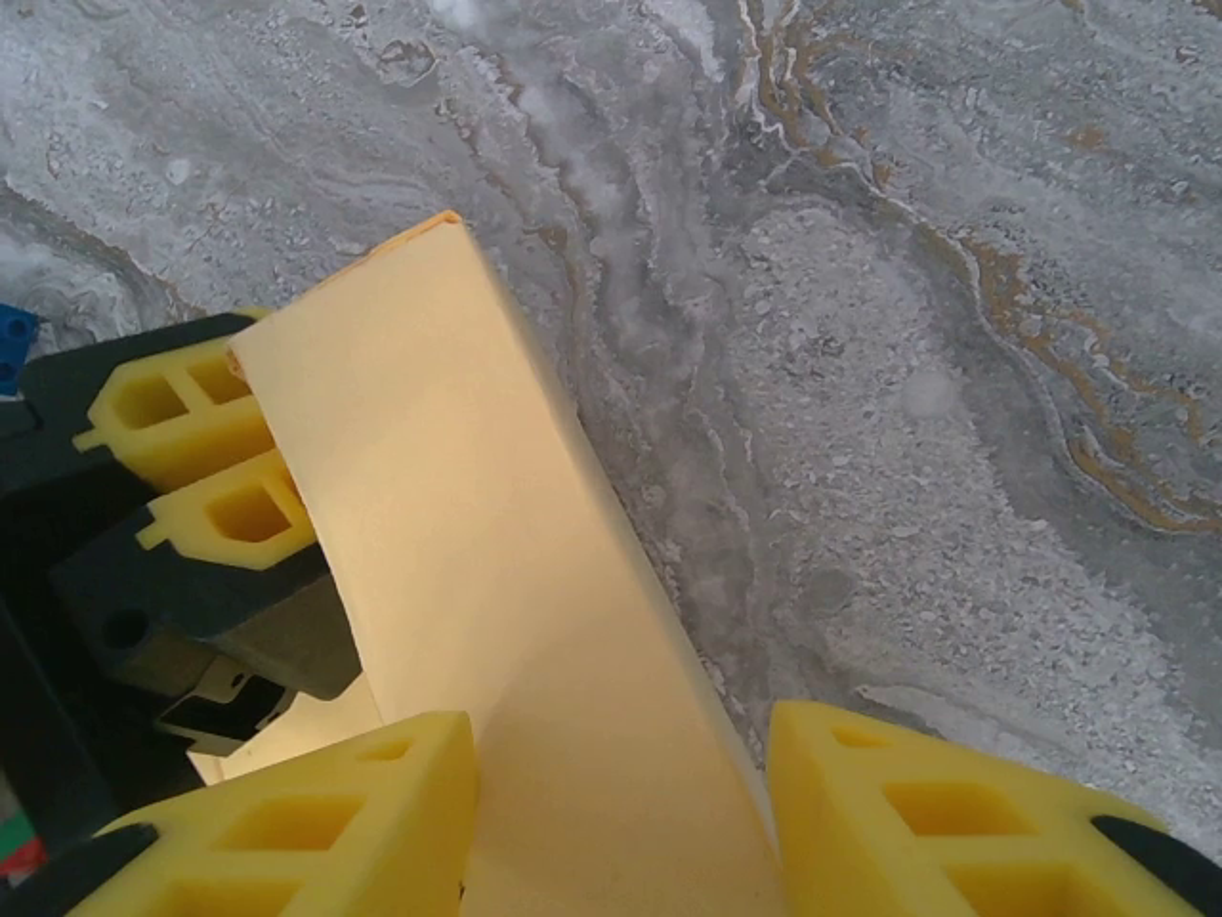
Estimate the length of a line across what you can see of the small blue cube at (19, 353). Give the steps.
True span ≈ 2.5 cm
Edges: (19, 310), (19, 381)
Apparent span = 381 - 310 = 71 px
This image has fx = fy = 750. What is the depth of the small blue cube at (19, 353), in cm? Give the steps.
Depth = focal length · true span / apparent span = 750 · 2.5 / 71 = 26.4 cm
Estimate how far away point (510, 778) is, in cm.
9.6
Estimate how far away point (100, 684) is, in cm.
10.8
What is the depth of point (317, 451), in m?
0.109
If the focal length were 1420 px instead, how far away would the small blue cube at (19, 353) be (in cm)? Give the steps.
Depth = focal length · true span / apparent span = 1420 · 2.5 / 71 = 50.0 cm
